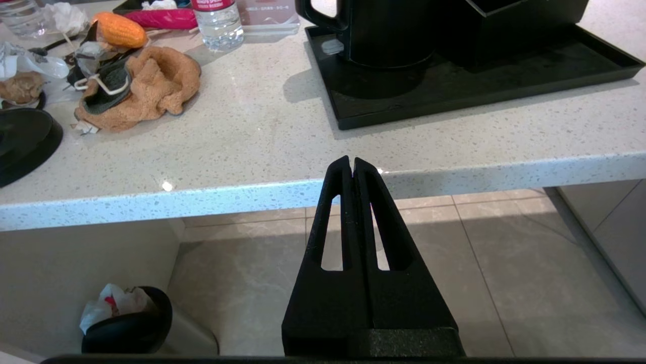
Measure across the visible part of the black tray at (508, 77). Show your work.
True size ≈ 36.0 cm
Endpoints: (323, 78), (632, 77)
Size in the image = √((632 - 323)² + (78 - 77)²) = 309 px
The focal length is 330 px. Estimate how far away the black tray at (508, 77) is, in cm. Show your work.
Distance from the camera = focal length × true size / size in the image = 330 × 36.0 / 309 = 38.4 cm
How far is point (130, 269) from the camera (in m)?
0.985
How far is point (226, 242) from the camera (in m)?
1.298
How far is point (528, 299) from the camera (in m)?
1.048
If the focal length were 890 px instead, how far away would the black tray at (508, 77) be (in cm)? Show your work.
Distance from the camera = focal length × true size / size in the image = 890 × 36.0 / 309 = 103.7 cm
